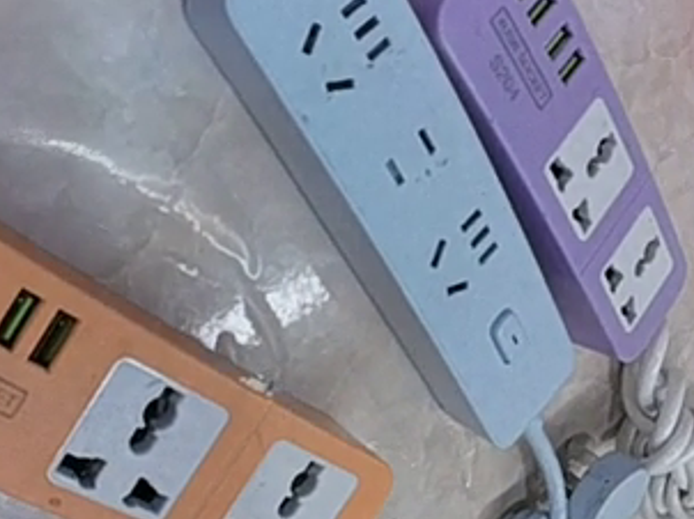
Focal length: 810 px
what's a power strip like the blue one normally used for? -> It's used to plug several electrical devices into one mains supply.
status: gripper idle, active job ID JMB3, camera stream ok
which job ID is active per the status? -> The active job ID is JMB3.
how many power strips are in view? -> There are three power strips in view.
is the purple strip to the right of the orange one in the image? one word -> Yes
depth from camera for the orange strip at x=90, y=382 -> 16.7 cm
